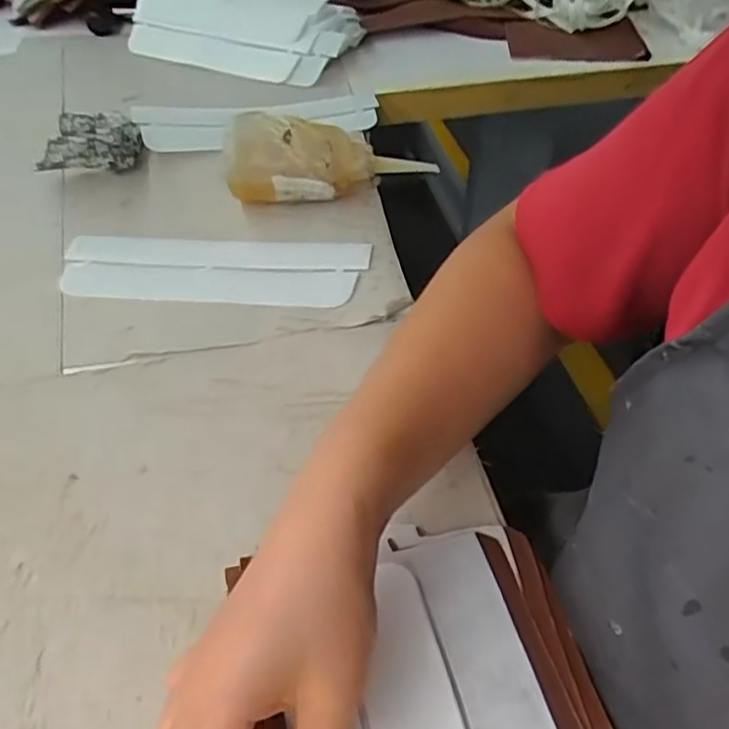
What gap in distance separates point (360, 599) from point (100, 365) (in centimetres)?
26.6

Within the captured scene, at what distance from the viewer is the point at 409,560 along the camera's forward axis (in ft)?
1.035

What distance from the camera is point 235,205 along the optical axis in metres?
0.538

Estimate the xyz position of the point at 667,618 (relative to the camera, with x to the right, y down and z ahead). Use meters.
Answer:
(0.097, 0.081, 0.210)

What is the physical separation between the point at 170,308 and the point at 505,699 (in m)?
0.326

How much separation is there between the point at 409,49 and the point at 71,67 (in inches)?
15.14

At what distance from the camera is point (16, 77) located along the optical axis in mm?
739

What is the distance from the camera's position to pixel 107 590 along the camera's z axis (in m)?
0.321

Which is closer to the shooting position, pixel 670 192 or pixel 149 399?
pixel 670 192

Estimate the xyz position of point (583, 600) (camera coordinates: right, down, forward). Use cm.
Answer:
(9.2, 9.9, 27.6)

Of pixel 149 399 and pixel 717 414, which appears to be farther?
pixel 149 399

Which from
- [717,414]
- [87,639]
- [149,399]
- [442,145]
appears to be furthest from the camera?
[442,145]

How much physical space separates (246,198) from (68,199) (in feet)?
0.515

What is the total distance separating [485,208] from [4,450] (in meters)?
0.831

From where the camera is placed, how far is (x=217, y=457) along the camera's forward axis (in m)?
0.373

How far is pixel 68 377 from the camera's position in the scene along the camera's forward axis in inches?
16.43

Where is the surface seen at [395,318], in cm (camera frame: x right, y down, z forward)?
(2.1, -3.1, 44.1)

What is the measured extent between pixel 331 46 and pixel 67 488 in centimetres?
51.1

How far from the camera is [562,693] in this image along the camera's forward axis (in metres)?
0.270

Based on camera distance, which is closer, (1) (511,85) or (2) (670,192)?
(2) (670,192)

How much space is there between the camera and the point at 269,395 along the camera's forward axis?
15.87 inches

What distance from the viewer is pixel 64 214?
0.545 meters

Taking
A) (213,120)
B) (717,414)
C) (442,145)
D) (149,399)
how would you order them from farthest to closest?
(442,145), (213,120), (149,399), (717,414)
